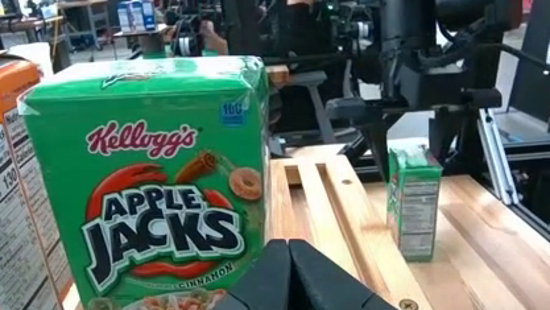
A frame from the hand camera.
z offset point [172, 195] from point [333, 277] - 5.8 centimeters
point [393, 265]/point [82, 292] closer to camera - Point [82, 292]
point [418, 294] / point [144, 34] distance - 188.6 centimeters
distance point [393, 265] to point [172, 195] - 14.5 centimeters
